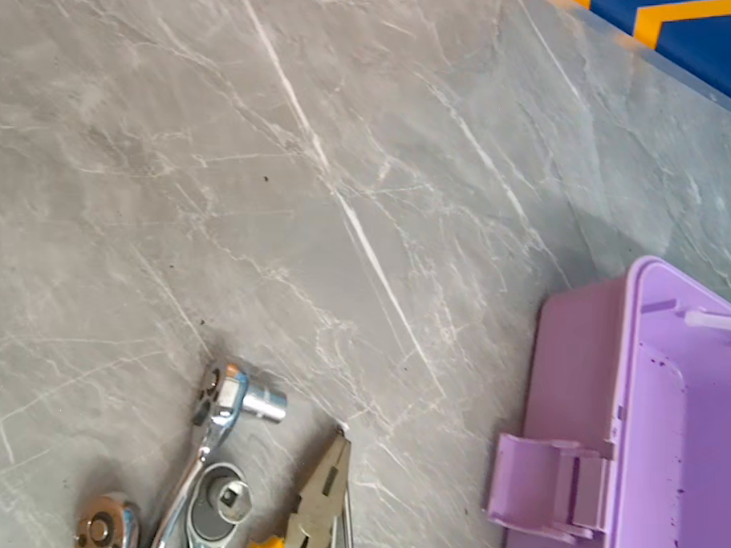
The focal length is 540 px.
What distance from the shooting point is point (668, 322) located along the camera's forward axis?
400 millimetres

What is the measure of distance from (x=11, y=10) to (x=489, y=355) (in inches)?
13.25

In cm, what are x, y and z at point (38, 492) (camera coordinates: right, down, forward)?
(-14.7, 9.2, 22.0)

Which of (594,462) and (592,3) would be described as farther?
(592,3)

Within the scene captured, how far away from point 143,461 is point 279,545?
0.075m

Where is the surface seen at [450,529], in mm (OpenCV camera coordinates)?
(45, 137, 322)

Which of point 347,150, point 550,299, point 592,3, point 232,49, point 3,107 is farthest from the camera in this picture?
point 592,3

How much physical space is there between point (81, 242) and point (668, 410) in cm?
41.3

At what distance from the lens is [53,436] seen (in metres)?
0.227

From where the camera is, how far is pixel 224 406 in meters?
0.247

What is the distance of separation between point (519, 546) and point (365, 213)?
19.8 centimetres

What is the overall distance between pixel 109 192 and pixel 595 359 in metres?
0.279

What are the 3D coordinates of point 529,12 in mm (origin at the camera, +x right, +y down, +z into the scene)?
(126, -196, 468)

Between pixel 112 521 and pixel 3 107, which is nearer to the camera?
pixel 112 521

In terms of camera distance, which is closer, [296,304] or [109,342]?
[109,342]

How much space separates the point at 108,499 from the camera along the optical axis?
21.8 centimetres

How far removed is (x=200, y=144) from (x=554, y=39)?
32.1cm

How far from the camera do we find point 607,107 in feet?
1.606

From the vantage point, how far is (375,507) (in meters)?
0.302

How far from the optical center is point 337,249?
327 mm

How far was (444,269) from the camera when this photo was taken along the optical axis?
0.363m

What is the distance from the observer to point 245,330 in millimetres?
286

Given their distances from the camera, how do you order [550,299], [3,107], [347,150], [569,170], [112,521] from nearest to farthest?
[112,521] < [3,107] < [347,150] < [550,299] < [569,170]
